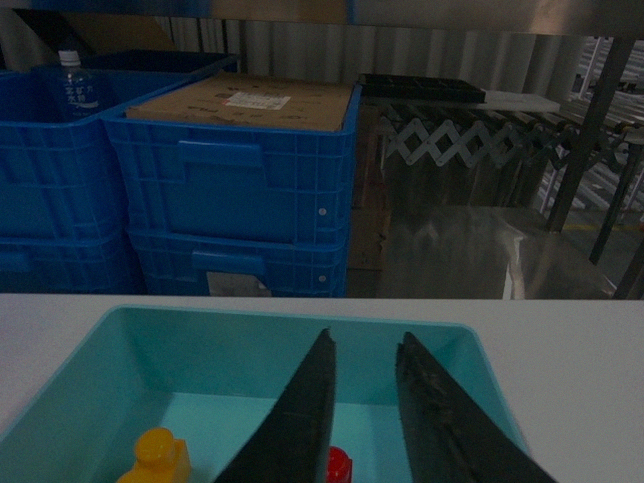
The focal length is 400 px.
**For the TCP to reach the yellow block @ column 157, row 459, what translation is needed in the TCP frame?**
Left: 12.6 centimeters, down: 18.8 centimeters, forward: 8.6 centimeters

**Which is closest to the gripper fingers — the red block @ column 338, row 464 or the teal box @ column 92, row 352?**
The red block

